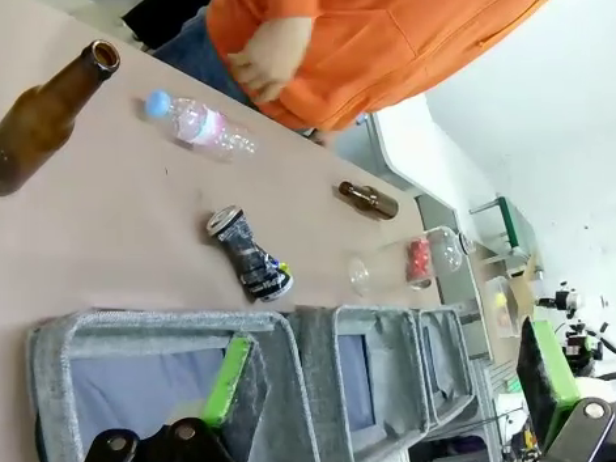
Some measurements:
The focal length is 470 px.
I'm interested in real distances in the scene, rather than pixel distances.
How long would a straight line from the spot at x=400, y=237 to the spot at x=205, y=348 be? 71.4 cm.
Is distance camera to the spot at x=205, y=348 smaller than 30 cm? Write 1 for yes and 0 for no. 0
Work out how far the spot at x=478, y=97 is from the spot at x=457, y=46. 270.8 cm.
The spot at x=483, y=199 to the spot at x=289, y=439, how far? 236.1 cm.
